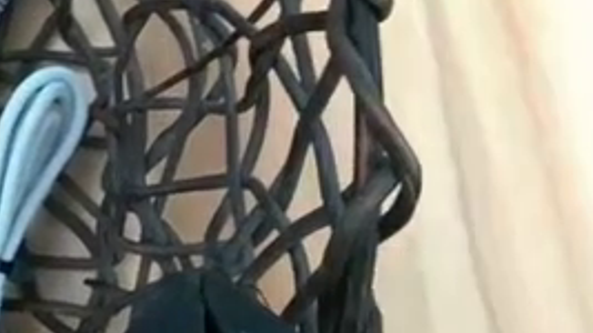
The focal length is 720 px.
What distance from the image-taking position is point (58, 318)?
0.198m

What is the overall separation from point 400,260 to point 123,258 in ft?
0.266

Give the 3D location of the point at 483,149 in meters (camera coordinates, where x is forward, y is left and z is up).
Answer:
(0.231, -0.053, 0.005)

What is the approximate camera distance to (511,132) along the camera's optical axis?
0.233m

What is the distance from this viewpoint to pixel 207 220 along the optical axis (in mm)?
213

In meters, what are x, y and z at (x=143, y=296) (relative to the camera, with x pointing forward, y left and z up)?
(0.202, 0.044, -0.037)

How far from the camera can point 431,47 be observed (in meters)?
0.235

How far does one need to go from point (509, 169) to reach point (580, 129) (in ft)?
0.079

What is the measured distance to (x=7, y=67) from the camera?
0.206 m

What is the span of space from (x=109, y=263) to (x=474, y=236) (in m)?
0.106

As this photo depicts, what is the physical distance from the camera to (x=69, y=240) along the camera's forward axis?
20.3 cm

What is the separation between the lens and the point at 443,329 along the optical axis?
0.220 metres

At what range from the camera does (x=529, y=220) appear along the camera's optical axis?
228mm

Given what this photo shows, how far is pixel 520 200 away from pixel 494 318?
0.035m

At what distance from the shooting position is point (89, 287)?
0.661 ft

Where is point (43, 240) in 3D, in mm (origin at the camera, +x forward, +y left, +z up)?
(202, 74, -22)
